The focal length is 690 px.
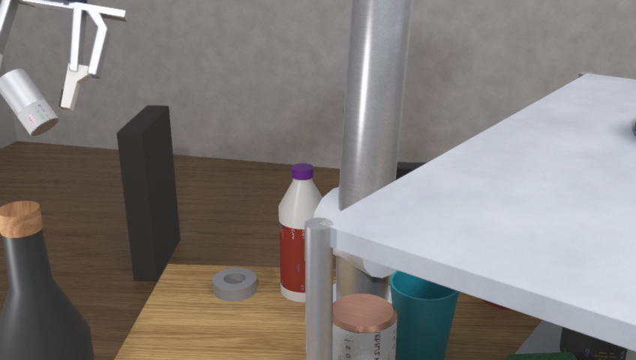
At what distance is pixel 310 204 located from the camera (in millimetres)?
913

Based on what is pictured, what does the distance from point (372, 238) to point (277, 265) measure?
1963 mm

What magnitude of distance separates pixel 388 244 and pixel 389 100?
0.402 m

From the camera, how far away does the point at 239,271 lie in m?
1.001

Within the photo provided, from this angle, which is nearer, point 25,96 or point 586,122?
point 25,96

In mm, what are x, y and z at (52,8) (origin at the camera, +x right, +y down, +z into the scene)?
(-222, -144, 575)

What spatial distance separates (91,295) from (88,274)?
0.491ft

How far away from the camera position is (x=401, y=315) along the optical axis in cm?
79.1

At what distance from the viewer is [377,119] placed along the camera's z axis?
77.8cm

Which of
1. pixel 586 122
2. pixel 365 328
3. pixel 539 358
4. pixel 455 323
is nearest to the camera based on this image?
pixel 586 122

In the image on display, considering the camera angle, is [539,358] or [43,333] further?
[539,358]

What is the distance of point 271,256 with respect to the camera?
2.402 meters

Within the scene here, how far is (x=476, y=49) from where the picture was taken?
2.861m

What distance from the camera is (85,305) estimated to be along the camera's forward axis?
2.106m

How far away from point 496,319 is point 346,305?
0.893 feet

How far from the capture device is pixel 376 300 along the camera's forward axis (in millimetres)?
753

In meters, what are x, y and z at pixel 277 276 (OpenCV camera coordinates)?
(-0.061, 0.144, 1.025)
